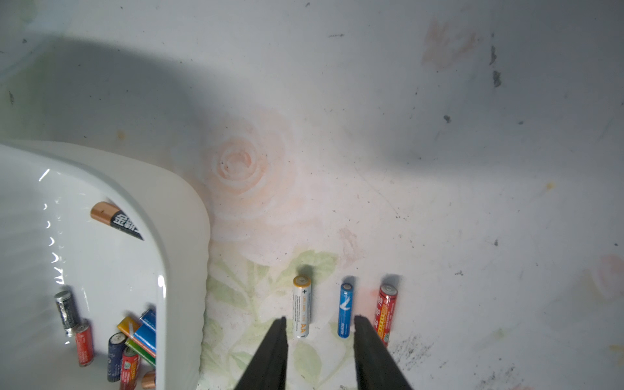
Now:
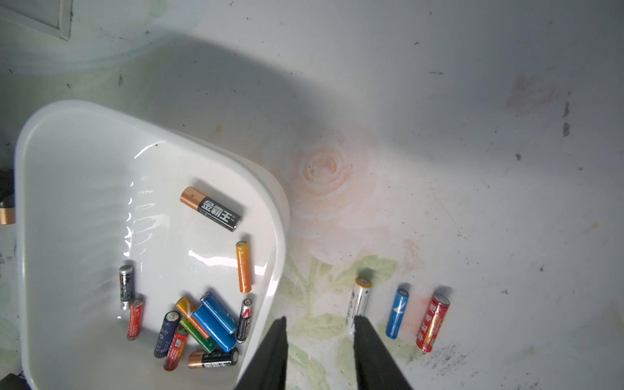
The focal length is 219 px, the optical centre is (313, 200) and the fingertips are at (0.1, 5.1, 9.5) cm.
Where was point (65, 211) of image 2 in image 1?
out of view
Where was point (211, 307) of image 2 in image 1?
[152, 325]
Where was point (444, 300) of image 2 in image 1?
[391, 290]
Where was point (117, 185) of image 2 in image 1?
[28, 210]
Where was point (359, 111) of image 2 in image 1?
[261, 93]
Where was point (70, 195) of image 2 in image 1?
out of view
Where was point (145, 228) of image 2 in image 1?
[72, 251]
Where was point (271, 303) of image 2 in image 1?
[178, 315]
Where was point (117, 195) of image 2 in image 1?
[31, 220]
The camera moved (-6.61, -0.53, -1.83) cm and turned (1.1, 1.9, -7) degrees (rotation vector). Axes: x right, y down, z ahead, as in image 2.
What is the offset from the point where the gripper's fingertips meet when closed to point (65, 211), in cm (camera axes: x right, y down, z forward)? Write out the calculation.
In image 1: out of view, so can't triangulate
Depth by eye ~ 15.4 cm
Right of the camera = (x - centre x) * depth / focal length = (65 - 313) * 15.4 / 219 = -17.4 cm
Down from the camera = (y - centre y) * depth / focal length = (211 - 200) * 15.4 / 219 = 0.8 cm
From the fingertips = (right, down, depth) - fingertips = (-17.4, 0.8, 15.4) - (0.1, 5.1, 9.5) = (-17.5, -4.3, 5.9) cm
Between the fingers? no
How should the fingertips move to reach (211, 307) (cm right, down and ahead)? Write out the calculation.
In image 1: (152, 325)
Lens distortion: small
With the camera's turn undone = (152, 325) rotated by (-1.1, -1.9, 7) degrees = (124, 312)
Disparity in x = 124 - 211 = -87 px
Pixels from centre = 124 - 313 = -189 px
Depth = (focal length * move right - pixels from centre * move ahead) / disparity = (219 * (-6.61) - (-189) * (-1.83)) / (-87) = (-1447.59 - 345.87) / (-87) = -1793.46 / (-87) = 20.6 cm
Right of the camera ~ -9.6 cm
Down from the camera ~ 9.5 cm
From the fingertips = (right, down, depth) - fingertips = (-9.6, 9.5, 20.6) - (0.1, 5.1, 9.5) = (-9.7, 4.4, 11.1) cm
Between the fingers? no
